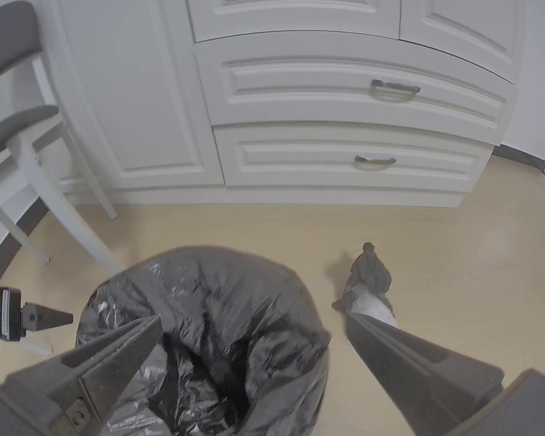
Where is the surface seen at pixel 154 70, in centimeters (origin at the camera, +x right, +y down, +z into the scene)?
(-24.7, -32.4, 32.8)

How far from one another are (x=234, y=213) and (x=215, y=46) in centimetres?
43.5

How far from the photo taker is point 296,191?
579 mm

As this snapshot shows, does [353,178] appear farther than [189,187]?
No

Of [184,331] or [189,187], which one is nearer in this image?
[184,331]

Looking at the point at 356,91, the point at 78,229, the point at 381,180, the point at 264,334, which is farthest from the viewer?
the point at 381,180

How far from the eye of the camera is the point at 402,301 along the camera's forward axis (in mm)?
391

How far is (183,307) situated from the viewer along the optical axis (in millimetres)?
173

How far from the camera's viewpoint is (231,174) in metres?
0.533

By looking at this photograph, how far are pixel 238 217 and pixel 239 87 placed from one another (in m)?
0.351

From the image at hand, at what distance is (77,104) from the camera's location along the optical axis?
35.1 cm

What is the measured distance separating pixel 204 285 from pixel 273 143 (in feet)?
1.253

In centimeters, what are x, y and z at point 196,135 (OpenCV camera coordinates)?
(-18.4, -20.5, 44.9)

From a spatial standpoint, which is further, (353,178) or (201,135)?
(353,178)

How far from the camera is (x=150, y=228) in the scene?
1.847ft

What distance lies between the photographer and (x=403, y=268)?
0.448 m

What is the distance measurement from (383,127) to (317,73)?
0.196 m

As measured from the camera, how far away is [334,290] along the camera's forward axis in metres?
0.422

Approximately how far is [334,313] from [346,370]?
11.5 cm

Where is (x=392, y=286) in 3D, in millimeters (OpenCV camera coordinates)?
(281, 156, 418)

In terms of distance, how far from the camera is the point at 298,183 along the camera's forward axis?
0.548 m

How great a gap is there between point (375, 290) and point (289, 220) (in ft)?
0.987

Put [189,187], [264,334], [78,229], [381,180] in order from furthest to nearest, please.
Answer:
[189,187]
[381,180]
[78,229]
[264,334]
